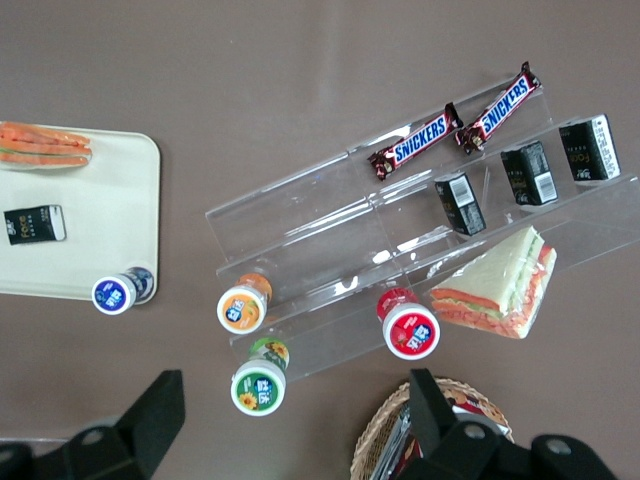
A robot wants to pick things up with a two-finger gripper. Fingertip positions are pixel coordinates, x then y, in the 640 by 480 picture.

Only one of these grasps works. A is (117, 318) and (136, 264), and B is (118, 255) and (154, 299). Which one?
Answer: A

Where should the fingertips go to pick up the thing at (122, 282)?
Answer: [[110, 267], [135, 311]]

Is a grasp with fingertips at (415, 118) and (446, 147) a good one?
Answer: Yes

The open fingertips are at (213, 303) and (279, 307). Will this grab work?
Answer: Yes

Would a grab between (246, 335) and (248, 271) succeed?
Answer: No

